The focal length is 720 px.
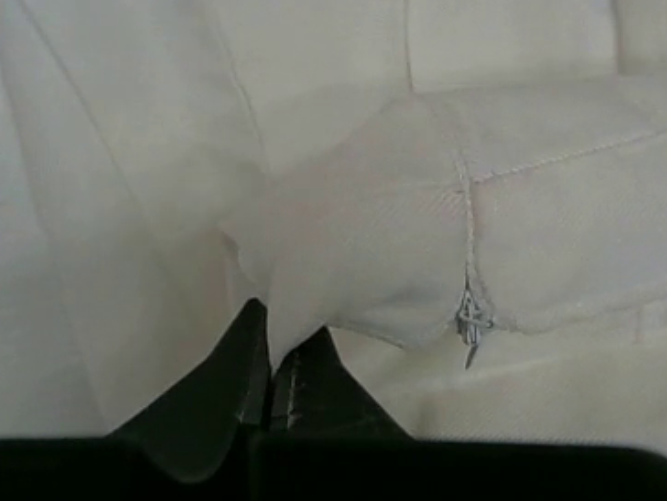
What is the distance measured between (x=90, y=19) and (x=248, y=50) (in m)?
0.046

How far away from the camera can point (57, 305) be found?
218 millimetres

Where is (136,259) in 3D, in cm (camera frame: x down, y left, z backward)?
(0.3, 6.0, -21.9)

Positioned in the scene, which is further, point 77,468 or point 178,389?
point 178,389

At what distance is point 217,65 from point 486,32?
0.287 feet

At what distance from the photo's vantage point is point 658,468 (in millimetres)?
35

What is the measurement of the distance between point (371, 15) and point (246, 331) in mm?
132

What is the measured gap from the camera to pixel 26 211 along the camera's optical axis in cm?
20.9

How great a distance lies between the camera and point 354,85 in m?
0.224

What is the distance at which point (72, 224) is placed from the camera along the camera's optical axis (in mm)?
213

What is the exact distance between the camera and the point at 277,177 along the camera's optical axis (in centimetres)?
22.1

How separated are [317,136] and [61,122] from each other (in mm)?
76

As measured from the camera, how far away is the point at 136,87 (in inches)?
8.13

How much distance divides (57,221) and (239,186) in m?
0.055

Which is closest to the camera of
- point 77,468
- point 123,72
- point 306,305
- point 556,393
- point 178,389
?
point 77,468

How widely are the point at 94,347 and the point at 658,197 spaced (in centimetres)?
17.5

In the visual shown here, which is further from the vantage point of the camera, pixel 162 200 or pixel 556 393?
pixel 556 393

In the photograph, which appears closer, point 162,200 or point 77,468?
point 77,468

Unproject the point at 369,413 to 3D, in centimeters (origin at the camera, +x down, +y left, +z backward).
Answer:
(2.0, -0.4, -8.9)

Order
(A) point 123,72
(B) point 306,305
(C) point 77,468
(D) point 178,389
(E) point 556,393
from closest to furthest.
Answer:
(C) point 77,468
(D) point 178,389
(B) point 306,305
(A) point 123,72
(E) point 556,393

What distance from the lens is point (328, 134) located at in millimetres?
224

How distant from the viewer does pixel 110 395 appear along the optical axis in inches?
9.00

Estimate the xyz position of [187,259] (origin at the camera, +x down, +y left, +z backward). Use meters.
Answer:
(0.003, 0.045, -0.221)
